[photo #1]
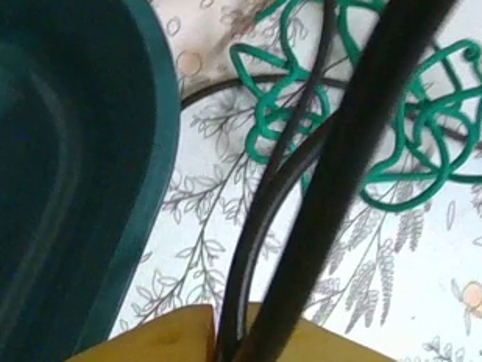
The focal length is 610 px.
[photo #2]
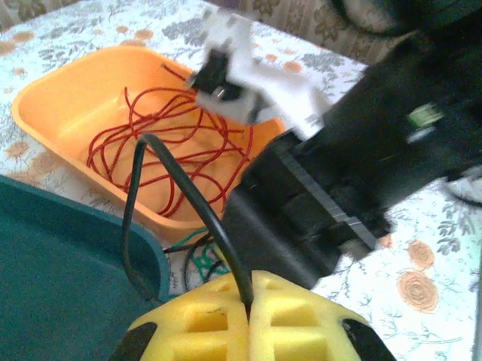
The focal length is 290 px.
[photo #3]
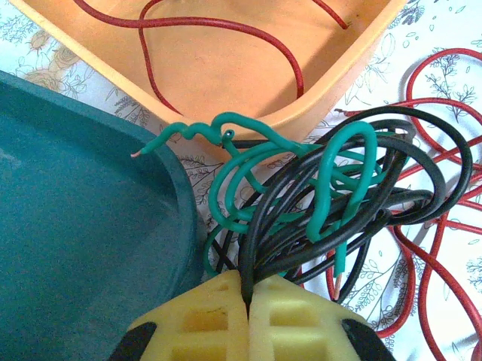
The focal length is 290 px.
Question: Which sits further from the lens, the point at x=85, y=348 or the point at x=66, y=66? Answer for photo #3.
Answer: point at x=66, y=66

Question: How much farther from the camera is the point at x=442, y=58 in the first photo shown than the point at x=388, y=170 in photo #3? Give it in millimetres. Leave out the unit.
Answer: 152

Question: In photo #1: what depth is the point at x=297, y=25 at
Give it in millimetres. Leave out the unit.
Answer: 218

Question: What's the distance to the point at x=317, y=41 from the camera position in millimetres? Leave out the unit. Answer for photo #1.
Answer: 220

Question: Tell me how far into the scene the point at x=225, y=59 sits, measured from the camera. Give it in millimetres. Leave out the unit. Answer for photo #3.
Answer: 208

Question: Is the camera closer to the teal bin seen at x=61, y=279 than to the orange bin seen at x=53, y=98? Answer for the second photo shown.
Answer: Yes.

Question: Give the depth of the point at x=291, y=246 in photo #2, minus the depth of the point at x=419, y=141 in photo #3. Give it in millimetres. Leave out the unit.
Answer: -35

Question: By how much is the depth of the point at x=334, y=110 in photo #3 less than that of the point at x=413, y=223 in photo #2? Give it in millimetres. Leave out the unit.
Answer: 130

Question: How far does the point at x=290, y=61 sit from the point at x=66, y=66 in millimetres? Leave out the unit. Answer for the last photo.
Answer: 180

